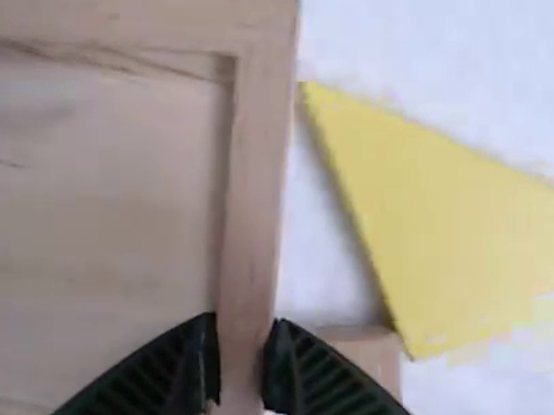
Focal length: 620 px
depth reading for the yellow triangle near (455, 249) (centimetres):
13.2
camera range to the point at (274, 36) (centimetres):
11.1
depth to the point at (46, 25) (centimetres):
11.4
proximity winner the point at (146, 11) vs the point at (455, 278):
point at (146, 11)
the point at (112, 301) distance from lens (centimetres):
13.5
the point at (500, 127) range from camera (centimetres):
12.9
depth reading for the point at (191, 334) (centimetres):
11.5
